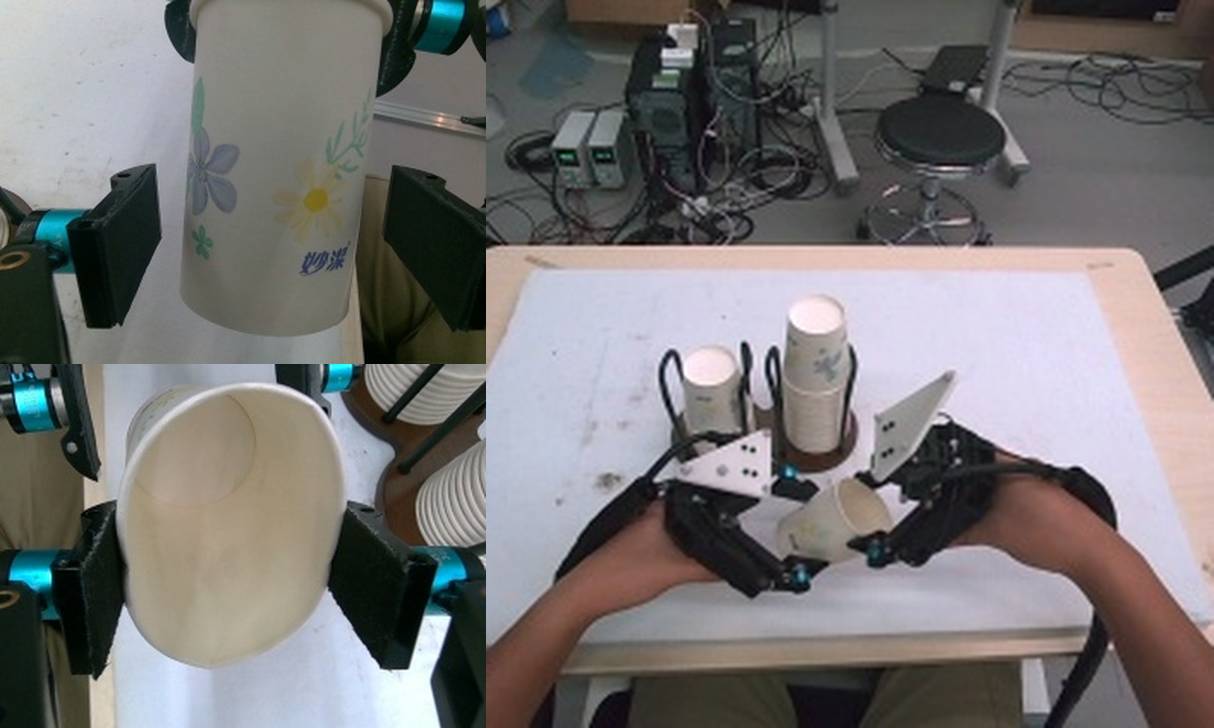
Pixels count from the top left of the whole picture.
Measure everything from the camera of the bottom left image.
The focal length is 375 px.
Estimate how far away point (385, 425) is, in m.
0.254
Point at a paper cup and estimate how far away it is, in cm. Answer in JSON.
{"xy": [229, 522], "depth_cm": 14.4}
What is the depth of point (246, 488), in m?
0.147
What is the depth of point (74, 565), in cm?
7.2
